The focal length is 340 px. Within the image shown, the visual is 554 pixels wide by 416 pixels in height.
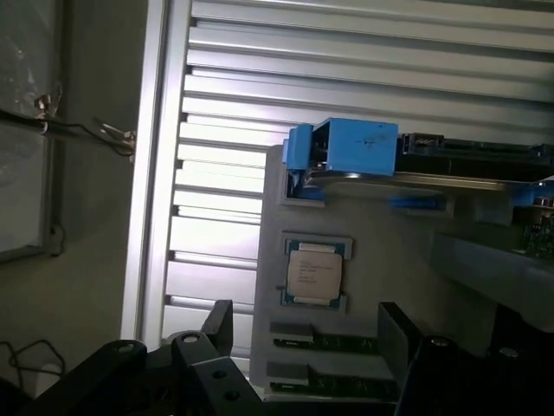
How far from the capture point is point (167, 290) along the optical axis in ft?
0.97

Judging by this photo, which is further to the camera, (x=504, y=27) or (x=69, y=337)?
(x=69, y=337)

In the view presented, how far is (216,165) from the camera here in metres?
0.29

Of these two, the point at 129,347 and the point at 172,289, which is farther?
the point at 172,289

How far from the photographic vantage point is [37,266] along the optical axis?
3.745 ft

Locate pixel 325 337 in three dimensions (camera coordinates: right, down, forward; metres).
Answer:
(0.041, 0.104, 0.281)

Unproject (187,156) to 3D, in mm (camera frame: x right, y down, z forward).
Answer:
(-76, -48, 292)

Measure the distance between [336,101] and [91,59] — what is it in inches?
43.19

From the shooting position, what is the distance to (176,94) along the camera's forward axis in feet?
0.95

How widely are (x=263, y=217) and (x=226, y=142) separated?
71mm

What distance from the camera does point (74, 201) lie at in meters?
1.12

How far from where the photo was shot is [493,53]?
280 millimetres

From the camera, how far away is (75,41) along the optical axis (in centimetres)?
108.1

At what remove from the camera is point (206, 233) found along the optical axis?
0.29 metres

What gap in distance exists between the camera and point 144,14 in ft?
3.51

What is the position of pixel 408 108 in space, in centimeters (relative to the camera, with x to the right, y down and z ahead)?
(11.1, -8.7, 28.5)

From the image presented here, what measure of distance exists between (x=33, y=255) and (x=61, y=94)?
51.6 cm

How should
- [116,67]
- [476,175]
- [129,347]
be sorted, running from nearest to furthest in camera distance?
[129,347] → [476,175] → [116,67]

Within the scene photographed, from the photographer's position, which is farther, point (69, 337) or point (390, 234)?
point (69, 337)

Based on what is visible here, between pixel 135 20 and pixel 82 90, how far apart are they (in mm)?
280

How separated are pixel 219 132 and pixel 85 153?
39.97 inches

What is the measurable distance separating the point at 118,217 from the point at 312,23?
101.5 cm

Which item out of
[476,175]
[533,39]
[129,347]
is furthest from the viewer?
[533,39]
